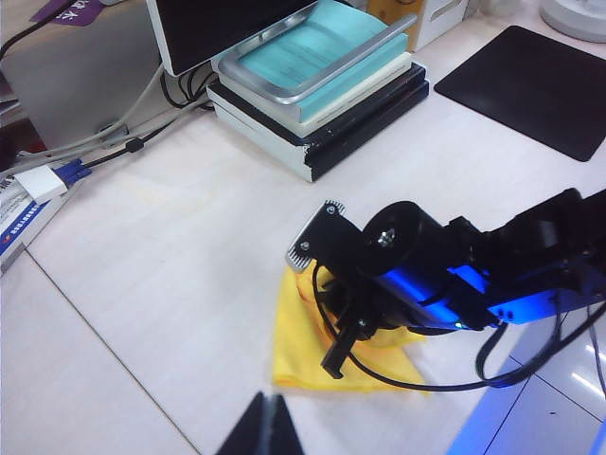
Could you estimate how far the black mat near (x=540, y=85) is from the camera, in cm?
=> 76.5
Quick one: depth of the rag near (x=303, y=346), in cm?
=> 45.0
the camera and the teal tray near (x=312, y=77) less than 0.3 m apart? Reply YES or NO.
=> NO
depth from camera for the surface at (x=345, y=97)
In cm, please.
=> 62.1
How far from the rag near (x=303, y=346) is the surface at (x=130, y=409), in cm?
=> 17.7
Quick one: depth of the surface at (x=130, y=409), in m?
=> 0.415
